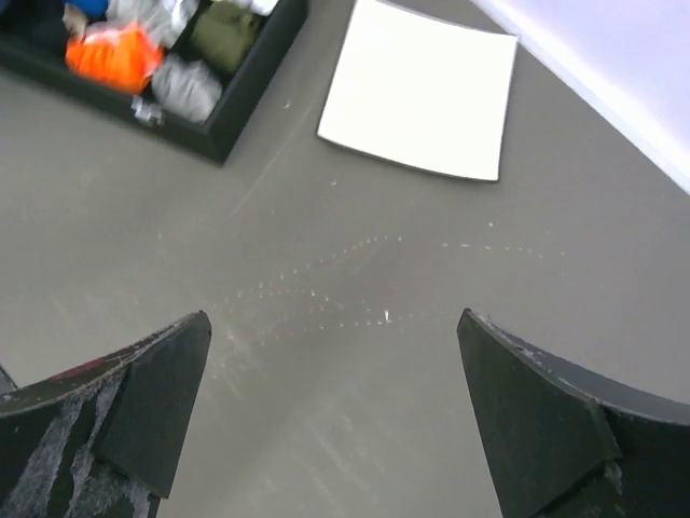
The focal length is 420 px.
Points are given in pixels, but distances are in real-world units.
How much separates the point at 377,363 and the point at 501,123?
0.323m

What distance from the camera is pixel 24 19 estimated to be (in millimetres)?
437

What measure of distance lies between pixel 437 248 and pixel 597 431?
41.2 centimetres

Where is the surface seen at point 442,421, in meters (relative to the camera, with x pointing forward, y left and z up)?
(0.429, -0.100, -0.162)

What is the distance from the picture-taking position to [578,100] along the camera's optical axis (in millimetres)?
547

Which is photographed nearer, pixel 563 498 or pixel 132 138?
pixel 563 498

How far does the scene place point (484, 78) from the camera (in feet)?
1.718

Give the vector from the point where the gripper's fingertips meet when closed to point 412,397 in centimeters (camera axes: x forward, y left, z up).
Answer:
(28.3, -7.3, -11.8)

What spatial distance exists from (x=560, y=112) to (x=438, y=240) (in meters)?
0.248

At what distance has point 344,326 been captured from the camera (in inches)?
17.45

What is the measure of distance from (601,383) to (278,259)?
0.390 m

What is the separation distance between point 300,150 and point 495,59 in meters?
0.277

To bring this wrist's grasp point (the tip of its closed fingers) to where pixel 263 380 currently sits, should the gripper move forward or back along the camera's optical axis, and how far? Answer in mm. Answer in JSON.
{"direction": "forward", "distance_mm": 273}

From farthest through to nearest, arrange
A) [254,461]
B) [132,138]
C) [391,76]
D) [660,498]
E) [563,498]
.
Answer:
[391,76] > [132,138] > [254,461] > [563,498] > [660,498]

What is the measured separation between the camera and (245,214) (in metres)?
0.464

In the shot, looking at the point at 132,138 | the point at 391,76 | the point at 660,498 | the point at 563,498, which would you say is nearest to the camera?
the point at 660,498

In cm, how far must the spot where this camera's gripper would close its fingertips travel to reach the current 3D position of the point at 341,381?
29.8

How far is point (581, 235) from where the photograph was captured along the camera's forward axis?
0.498 metres

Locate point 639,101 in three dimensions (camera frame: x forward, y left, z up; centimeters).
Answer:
(53.1, -37.5, 20.4)

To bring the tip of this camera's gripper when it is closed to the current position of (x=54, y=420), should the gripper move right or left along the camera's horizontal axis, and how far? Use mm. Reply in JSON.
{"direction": "left", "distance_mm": 42}

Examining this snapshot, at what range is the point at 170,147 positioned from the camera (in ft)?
1.559

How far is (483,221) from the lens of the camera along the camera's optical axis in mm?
489

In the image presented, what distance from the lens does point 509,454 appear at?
10.5 cm

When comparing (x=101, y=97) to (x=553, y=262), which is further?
(x=553, y=262)

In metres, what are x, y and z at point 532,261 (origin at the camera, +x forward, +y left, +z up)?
(0.482, -0.215, 0.001)

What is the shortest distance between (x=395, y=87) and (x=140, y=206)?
0.324 metres

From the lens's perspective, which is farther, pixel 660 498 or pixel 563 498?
pixel 563 498
